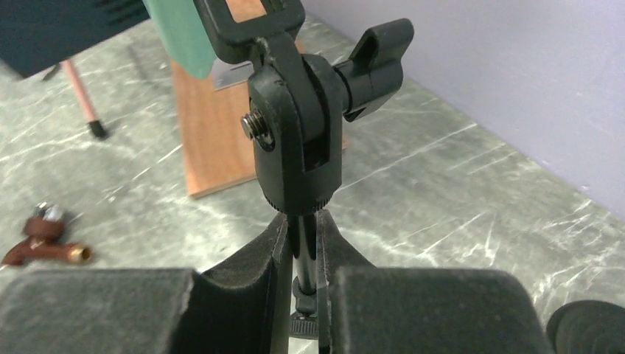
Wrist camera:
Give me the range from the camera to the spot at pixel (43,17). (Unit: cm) 14.7cm
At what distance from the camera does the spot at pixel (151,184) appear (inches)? 17.6in
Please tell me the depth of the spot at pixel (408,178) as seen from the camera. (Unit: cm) 41.7cm
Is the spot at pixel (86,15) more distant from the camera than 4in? yes
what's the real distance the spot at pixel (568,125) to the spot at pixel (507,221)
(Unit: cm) 12.6cm
